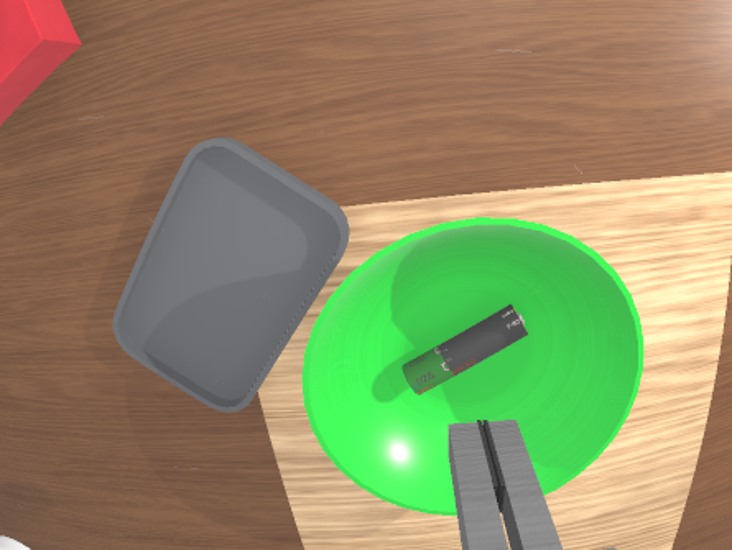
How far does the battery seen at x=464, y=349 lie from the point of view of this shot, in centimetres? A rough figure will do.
around 25 cm

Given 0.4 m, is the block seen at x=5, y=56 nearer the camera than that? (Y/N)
Y

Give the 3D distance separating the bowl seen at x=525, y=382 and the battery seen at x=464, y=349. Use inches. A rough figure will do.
around 2 in

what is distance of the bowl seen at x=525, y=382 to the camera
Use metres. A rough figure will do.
around 0.27 m

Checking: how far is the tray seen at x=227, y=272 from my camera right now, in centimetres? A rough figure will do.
around 26 cm

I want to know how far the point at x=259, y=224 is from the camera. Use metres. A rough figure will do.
around 0.25 m

